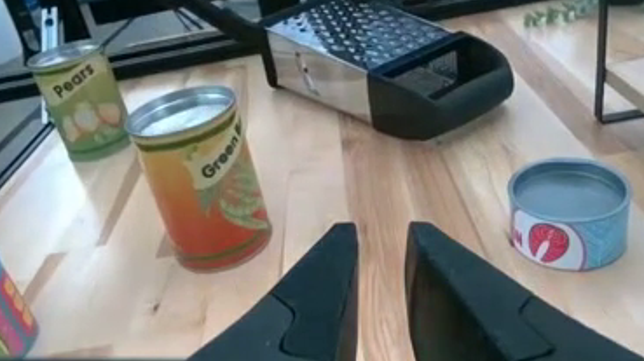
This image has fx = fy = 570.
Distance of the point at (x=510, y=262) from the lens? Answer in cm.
32.3 cm
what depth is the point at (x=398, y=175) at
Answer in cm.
42.4 cm
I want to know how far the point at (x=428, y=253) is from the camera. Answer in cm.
8.9 cm
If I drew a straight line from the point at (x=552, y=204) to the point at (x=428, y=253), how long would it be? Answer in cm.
26.3 cm
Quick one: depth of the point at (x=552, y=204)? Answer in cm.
32.5 cm
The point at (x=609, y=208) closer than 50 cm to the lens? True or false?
True
